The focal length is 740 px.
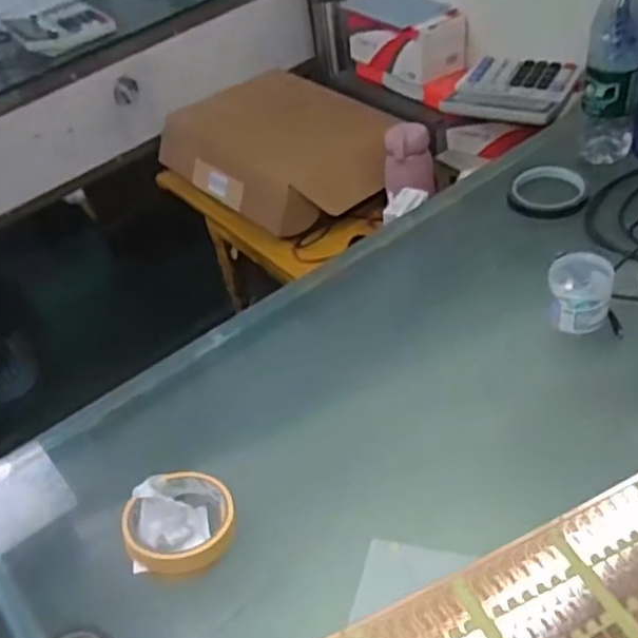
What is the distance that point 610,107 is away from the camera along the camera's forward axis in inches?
33.03

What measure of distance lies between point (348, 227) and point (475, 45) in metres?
0.337

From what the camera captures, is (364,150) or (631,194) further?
(364,150)

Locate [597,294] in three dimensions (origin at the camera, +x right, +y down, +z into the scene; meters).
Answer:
(0.262, -0.022, 0.692)

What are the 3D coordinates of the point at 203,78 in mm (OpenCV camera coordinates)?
(-199, -410, 1360)

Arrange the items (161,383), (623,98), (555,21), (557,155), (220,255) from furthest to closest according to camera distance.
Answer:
(220,255) > (555,21) > (557,155) > (623,98) > (161,383)

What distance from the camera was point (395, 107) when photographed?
1.320 m

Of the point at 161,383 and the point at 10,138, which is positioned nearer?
the point at 161,383

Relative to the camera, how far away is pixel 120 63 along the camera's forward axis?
130.5 centimetres

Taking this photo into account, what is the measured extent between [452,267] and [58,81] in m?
0.796

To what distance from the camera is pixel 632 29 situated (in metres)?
0.798

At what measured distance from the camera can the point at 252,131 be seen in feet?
3.986

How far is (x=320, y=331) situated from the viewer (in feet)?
2.621

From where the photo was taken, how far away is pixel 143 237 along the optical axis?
6.678 feet

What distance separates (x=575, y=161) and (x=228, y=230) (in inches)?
22.52

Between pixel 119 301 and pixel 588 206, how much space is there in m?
1.470

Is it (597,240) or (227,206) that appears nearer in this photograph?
(597,240)

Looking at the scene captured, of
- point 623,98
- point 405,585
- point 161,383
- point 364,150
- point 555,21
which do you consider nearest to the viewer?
point 405,585

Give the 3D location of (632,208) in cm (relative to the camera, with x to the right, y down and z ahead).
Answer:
(34.5, -11.9, 82.1)

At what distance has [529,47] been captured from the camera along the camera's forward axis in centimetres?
110.3

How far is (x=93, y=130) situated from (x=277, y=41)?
37.2cm

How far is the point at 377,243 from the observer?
854mm

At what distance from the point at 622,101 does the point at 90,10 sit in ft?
2.939
